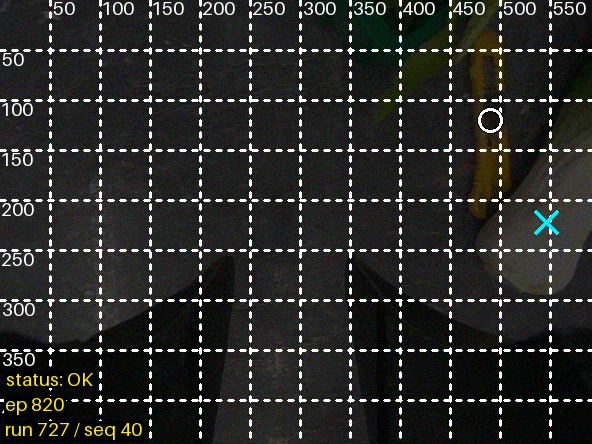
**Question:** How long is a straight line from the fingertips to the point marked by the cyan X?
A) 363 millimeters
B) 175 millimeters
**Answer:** B) 175 millimeters

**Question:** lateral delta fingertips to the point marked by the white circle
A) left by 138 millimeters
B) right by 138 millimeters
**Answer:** B) right by 138 millimeters

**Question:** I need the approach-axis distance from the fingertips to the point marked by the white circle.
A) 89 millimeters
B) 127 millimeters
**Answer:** B) 127 millimeters

